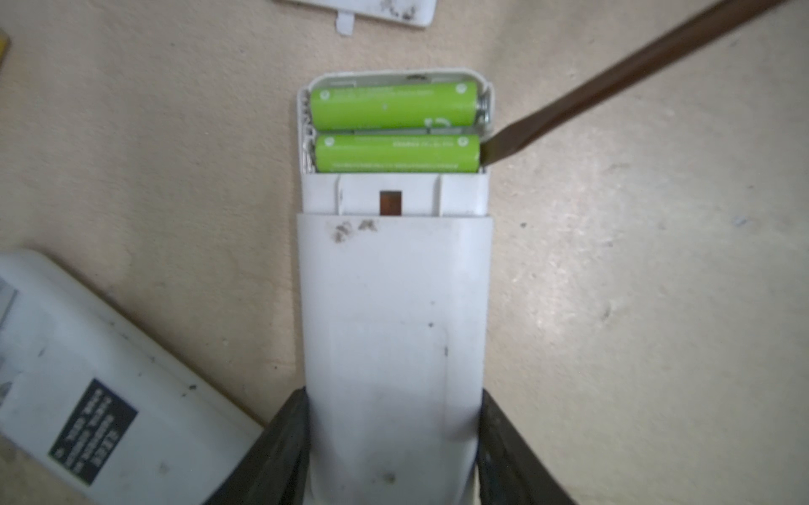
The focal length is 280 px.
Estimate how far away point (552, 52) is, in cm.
7.5
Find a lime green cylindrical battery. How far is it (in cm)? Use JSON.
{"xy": [439, 104], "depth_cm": 6.7}
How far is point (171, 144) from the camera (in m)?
0.087
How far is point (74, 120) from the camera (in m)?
0.088
